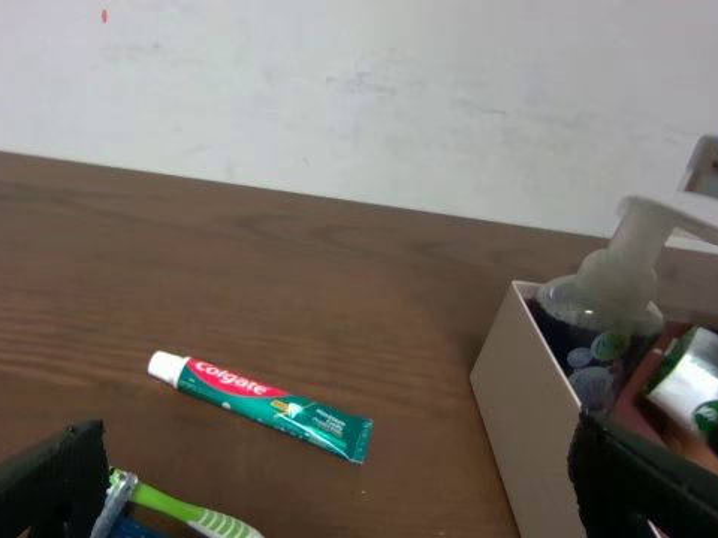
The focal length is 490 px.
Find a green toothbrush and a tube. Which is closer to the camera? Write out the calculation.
Green toothbrush: at (157, 501), depth ≈ 24.2 cm
Tube: at (334, 431), depth ≈ 29.6 cm
Compare the depths: 24.2 < 29.6
Closer: green toothbrush
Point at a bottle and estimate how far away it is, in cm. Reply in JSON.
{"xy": [597, 314], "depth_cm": 28.4}
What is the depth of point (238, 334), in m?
0.372
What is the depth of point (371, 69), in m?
0.532
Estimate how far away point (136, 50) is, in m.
0.509
